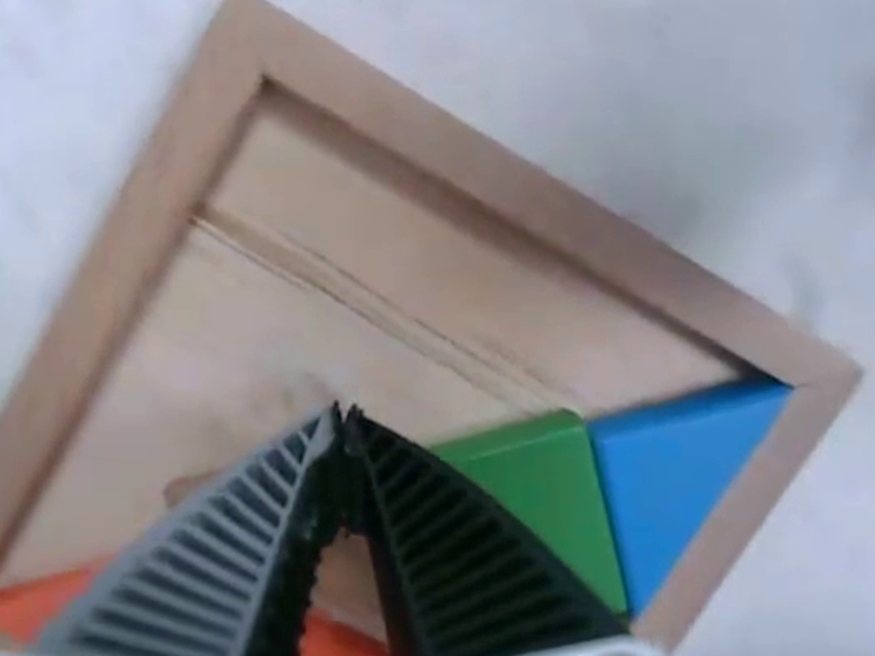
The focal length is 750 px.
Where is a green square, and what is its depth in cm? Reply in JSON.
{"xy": [532, 466], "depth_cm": 12.9}
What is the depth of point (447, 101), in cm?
12.4
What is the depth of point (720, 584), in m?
0.14
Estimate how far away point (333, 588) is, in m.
0.14
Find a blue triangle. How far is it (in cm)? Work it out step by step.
Position in the image: (671, 457)
Endpoints: (594, 420), (715, 503)
Size in the image = sqrt((715 - 594)^2 + (503 - 420)^2) = 147 px
Actual size: about 2.5 cm
Depth = focal length * actual size / size in the image = 750 * 2.5 / 147 = 12.8 cm
